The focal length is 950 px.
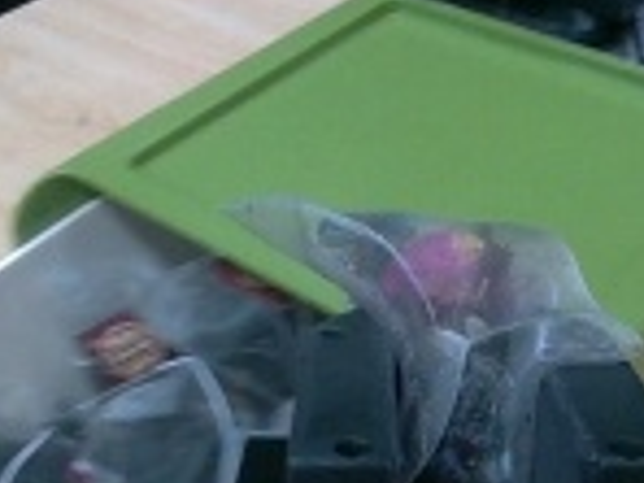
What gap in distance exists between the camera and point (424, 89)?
261mm

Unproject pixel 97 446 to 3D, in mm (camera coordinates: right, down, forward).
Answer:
(-49, 45, 206)

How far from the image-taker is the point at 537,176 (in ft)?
0.738

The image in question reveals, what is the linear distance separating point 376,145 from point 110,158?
6.5 cm

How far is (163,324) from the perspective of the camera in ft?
0.695

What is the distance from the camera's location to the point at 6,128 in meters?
0.508

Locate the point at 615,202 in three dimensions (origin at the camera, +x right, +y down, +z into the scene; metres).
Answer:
(0.067, -0.009, 0.214)

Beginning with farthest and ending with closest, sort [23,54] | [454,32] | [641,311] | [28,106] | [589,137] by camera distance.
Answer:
[23,54] > [28,106] > [454,32] > [589,137] > [641,311]

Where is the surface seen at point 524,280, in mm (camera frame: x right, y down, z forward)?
(24, 5, 110)

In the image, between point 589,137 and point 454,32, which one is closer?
point 589,137

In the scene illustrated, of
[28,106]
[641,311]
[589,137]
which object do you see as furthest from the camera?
[28,106]

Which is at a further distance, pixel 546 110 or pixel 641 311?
pixel 546 110

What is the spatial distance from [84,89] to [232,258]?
1.177ft

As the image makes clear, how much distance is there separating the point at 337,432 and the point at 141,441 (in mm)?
135

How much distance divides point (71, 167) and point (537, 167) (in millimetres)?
112

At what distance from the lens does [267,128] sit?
24.9 centimetres

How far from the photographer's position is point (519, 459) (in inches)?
3.61

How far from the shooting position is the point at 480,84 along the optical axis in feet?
0.858

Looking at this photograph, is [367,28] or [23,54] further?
[23,54]

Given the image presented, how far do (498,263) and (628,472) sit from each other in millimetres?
43

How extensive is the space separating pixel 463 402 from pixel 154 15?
21.11 inches

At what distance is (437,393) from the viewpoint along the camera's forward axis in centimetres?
9.6

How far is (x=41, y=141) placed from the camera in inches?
19.47
